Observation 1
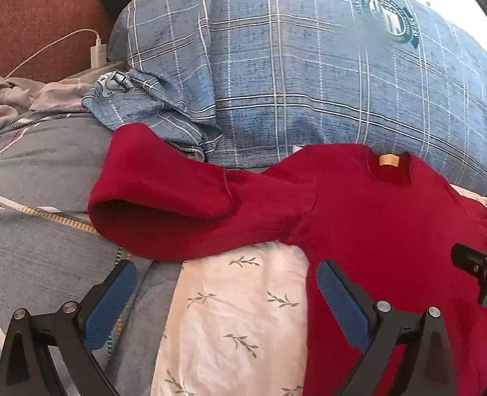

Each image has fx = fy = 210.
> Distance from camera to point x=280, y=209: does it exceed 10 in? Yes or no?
No.
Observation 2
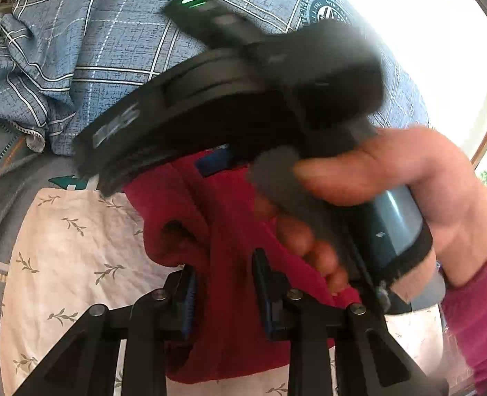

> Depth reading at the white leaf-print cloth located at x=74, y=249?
4.7 in.
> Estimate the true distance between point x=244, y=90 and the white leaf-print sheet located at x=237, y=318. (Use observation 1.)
12.1 in.
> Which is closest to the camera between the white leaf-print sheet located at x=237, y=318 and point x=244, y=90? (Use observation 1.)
The white leaf-print sheet located at x=237, y=318.
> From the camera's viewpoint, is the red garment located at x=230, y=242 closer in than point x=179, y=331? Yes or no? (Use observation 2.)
No.
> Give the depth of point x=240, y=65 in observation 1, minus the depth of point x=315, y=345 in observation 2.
9.7 in.
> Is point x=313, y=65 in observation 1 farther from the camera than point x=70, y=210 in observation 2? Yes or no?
Yes.
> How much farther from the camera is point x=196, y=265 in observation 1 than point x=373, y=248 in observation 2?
4.4 in.
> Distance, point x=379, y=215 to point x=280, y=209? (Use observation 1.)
4.6 in.
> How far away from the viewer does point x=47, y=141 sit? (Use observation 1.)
6.0 in.
